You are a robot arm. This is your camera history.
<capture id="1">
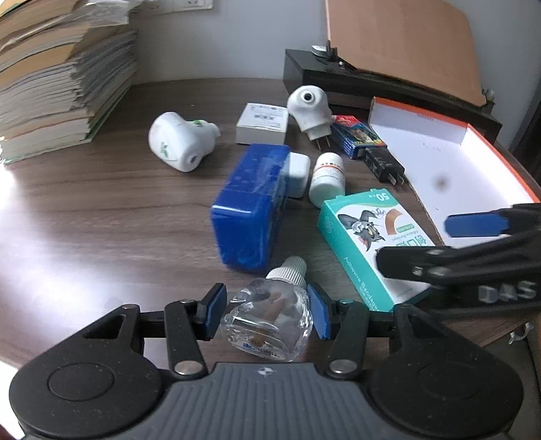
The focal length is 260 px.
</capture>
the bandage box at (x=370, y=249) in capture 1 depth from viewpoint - 17.0 centimeters
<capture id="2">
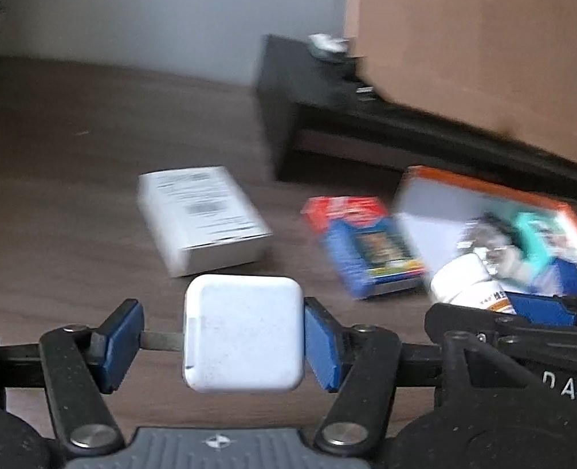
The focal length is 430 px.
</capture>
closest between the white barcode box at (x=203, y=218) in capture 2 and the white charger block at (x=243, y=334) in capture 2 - The white charger block
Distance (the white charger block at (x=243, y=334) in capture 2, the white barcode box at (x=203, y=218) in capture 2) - 14.5 centimeters
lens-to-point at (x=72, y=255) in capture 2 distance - 24.1 centimeters
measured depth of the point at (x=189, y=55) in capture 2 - 48.3 centimeters
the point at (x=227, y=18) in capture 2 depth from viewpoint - 46.3 centimeters
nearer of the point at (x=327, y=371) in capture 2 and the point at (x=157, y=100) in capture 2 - The point at (x=327, y=371) in capture 2
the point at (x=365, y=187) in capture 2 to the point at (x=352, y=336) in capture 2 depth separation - 29.1 centimeters
